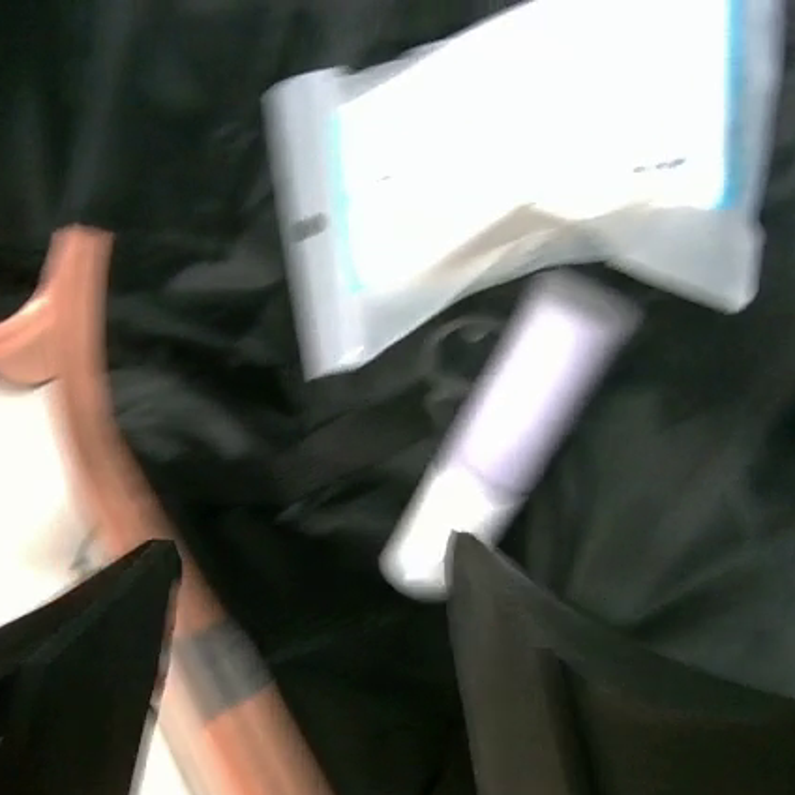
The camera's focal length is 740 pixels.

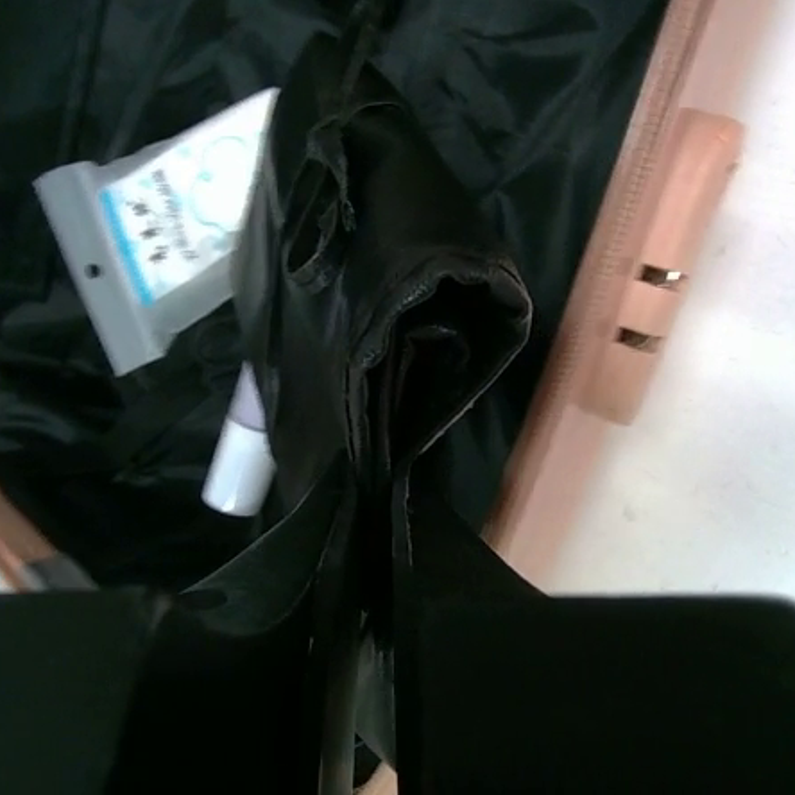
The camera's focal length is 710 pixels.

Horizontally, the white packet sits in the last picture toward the left.
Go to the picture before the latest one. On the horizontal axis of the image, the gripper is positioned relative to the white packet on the left.
